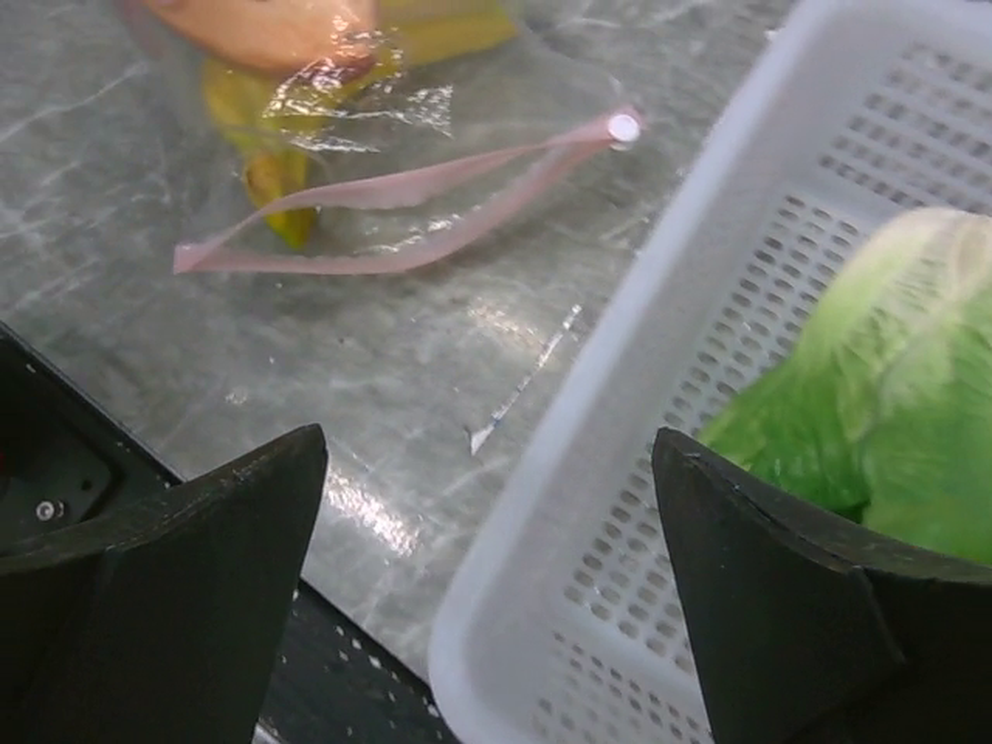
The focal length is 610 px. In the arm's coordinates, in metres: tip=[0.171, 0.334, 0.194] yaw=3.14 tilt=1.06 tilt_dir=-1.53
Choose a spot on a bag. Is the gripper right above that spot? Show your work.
Bag: at (388, 127)
Where the gripper would land: (512, 457)
Error right in the image ≈ -0.083 m
Error up in the image ≈ 0.201 m
Image right, in the arm's axes = (cos(yaw), sin(yaw)) = (cos(3.14), sin(3.14)) = (-1.000, 0.002)
Image up, in the arm's axes = (-sin(yaw), cos(yaw)) = (-0.002, -1.000)
Move = error right × image right + error up × image up = -0.083 × (-1.000, 0.002) + 0.201 × (-0.002, -1.000) = (0.083, -0.201) m
Goal = tip + move = (0.171, 0.334) + (0.083, -0.201) = (0.254, 0.133) m
Length of the move = √(0.083² + (-0.201)²) = 0.217 m
Lined up (within 0.02 m)? 0.217 ≥ 0.02, so no
